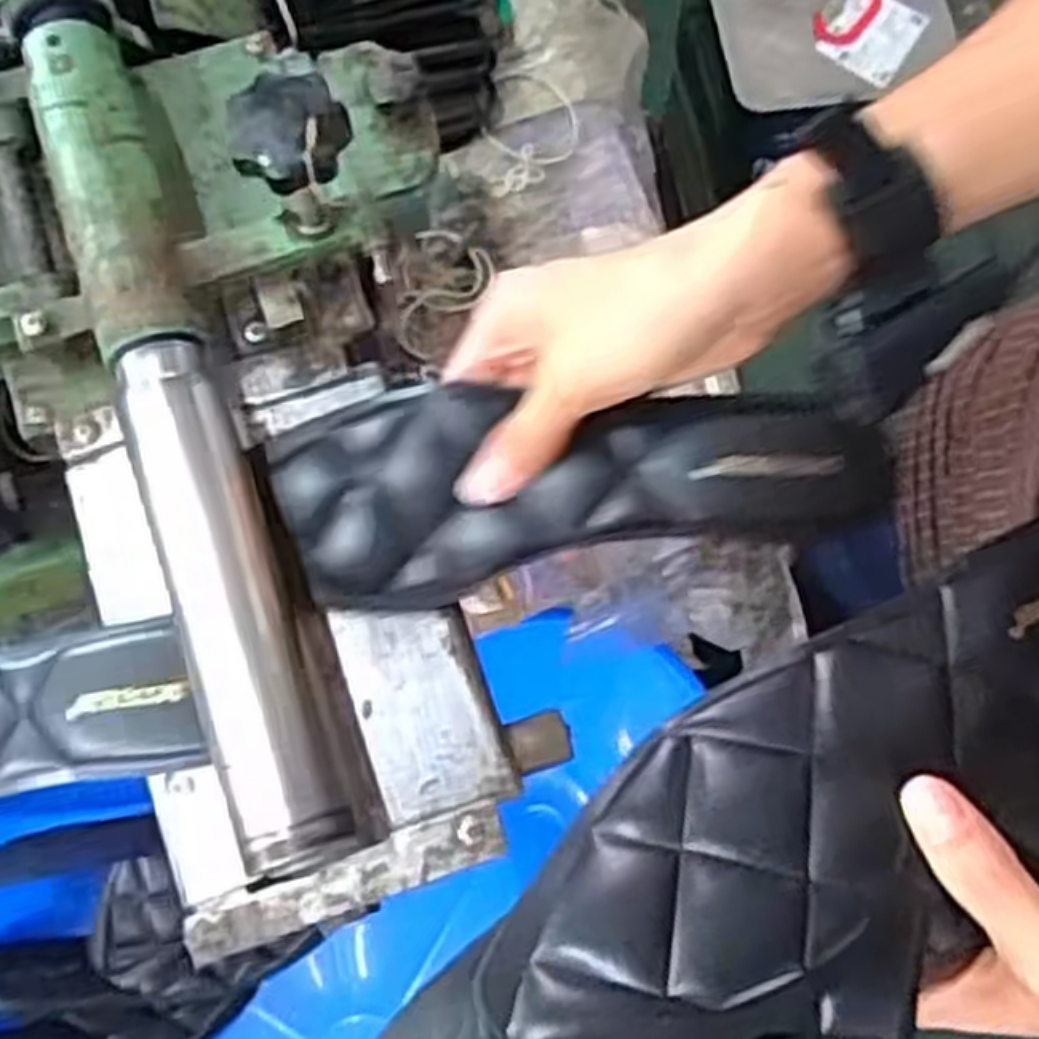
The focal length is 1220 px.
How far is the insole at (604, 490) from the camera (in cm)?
43.5
